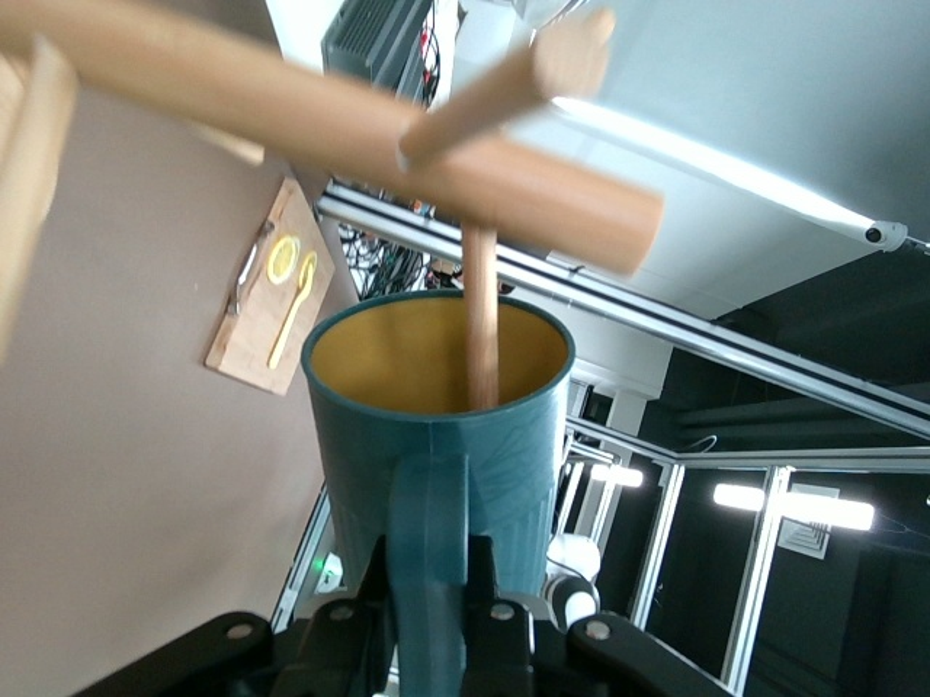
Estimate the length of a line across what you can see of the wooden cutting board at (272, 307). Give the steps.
True span ≈ 23.9 cm
Edges: (243, 381), (310, 211)
Span in pixels = √((310 - 243)² + (381 - 211)²) = 183 px
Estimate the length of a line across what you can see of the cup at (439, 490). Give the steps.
True span ≈ 6.6 cm
Edges: (331, 511), (557, 469)
Span in pixels = √((557 - 331)² + (511 - 469)²) = 230 px
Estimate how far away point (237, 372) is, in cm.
68.7
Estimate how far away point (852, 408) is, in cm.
83.5
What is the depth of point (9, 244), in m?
0.118
